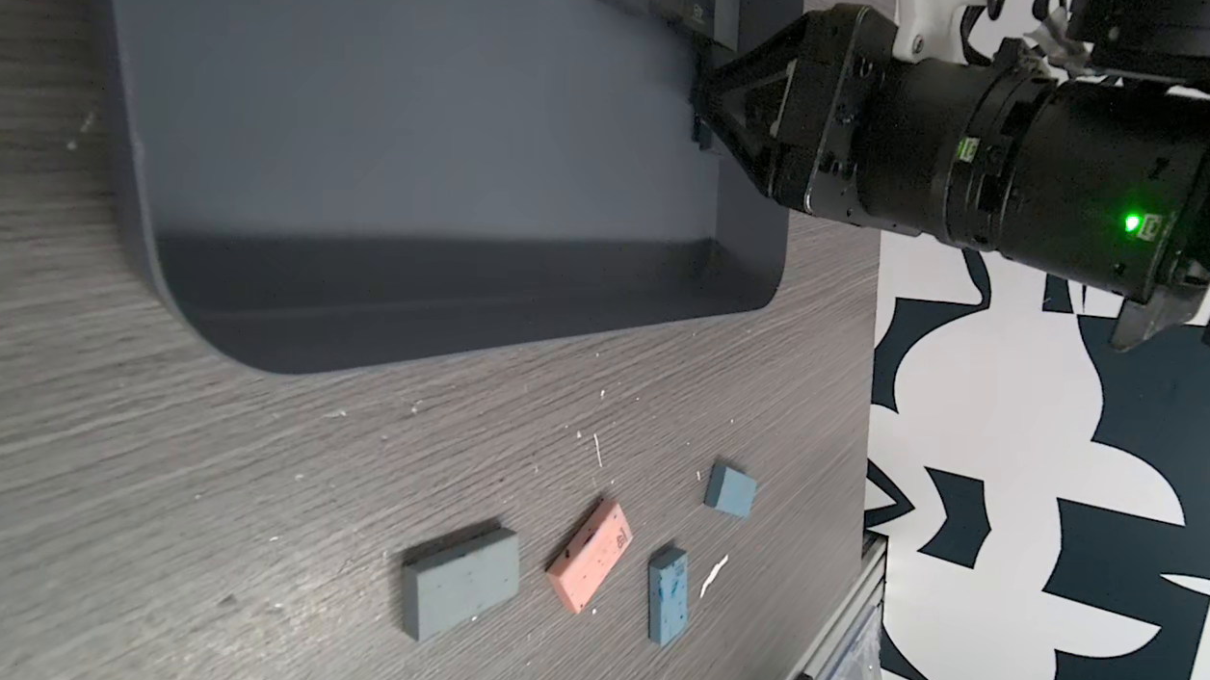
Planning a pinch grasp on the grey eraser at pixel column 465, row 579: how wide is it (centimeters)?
Probably around 2.8 centimeters.
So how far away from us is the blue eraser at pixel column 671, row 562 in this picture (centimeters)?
It's about 35.9 centimeters away.
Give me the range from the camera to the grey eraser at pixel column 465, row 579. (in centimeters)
Roughly 23.8 centimeters.
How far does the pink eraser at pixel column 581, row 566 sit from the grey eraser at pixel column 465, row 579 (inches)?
roughly 2.6 inches
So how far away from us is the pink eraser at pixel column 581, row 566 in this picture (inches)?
I'd say 11.5 inches.
